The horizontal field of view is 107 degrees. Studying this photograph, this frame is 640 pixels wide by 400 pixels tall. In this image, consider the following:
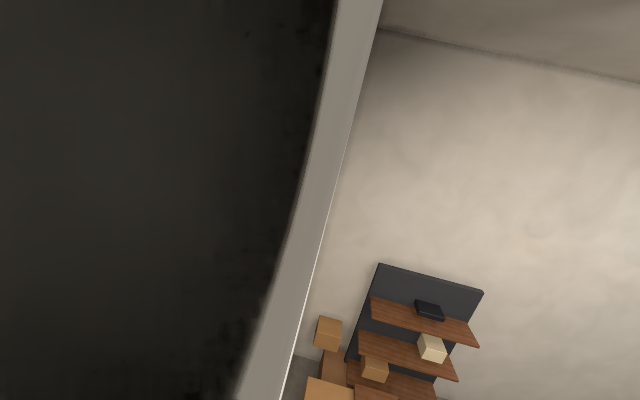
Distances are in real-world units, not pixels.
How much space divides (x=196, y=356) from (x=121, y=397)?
0.07 m

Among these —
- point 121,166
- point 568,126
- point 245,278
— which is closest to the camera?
point 121,166

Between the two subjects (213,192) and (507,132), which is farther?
(507,132)

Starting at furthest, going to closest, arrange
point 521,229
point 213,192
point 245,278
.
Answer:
point 521,229 → point 245,278 → point 213,192

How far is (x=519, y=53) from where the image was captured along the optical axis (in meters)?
1.53

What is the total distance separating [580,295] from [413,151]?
1.94m

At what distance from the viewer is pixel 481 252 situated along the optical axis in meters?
2.05

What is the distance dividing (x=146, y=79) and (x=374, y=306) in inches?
87.32

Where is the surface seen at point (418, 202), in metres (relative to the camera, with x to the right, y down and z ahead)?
(0.819, 0.021, 1.985)

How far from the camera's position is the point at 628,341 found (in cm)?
212.6

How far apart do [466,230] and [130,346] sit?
2323mm

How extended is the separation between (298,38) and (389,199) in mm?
1907

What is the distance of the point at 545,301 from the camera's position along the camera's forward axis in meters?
2.11

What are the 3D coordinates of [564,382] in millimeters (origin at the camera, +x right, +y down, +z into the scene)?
(2406, 1796, 2349)

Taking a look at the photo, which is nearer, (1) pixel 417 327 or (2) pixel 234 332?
(2) pixel 234 332

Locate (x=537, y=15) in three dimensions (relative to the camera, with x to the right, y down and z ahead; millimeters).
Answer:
(998, -846, 1095)

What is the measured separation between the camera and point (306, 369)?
8.465ft

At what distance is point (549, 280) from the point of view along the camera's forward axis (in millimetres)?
2047

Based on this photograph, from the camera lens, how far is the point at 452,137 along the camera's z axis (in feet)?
5.90

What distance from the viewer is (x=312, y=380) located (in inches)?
80.80

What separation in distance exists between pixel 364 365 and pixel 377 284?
2.586ft

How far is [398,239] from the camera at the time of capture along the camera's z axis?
2.11 meters
